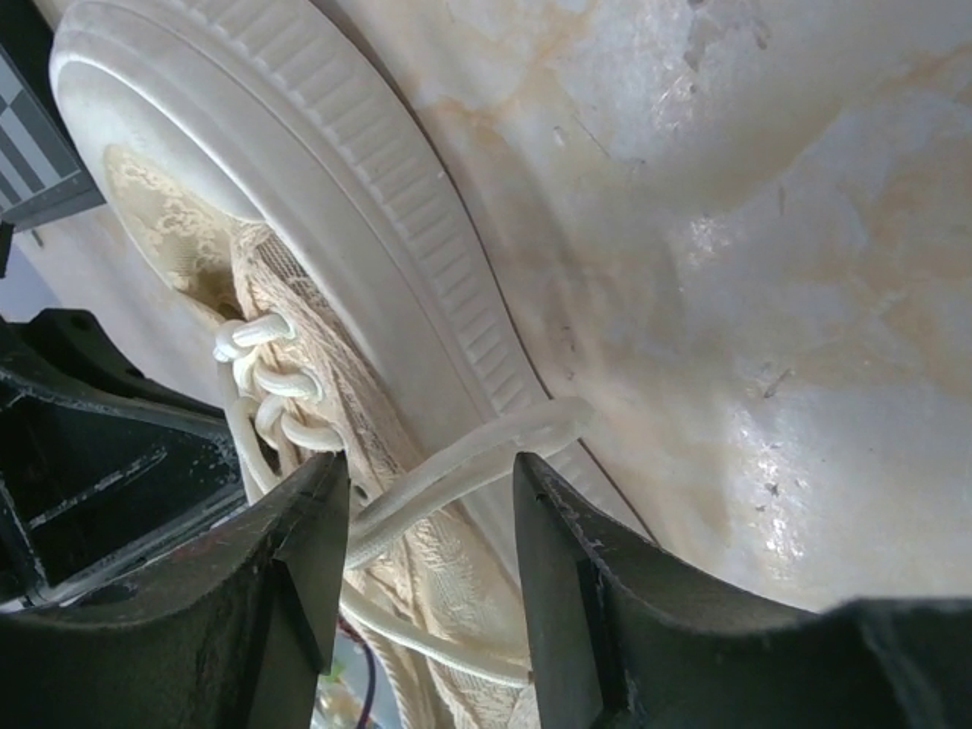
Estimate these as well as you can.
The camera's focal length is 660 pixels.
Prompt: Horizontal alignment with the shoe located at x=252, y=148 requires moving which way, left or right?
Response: It's left for the shoe located at x=252, y=148.

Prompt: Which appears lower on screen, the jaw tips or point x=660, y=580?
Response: Point x=660, y=580 is lower in the photo.

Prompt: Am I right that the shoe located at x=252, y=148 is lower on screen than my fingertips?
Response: No.

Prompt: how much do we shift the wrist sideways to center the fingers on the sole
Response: 3.9 centimetres left to line up with the sole.

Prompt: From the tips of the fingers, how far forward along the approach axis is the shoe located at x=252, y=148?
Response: 3.9 centimetres ahead.

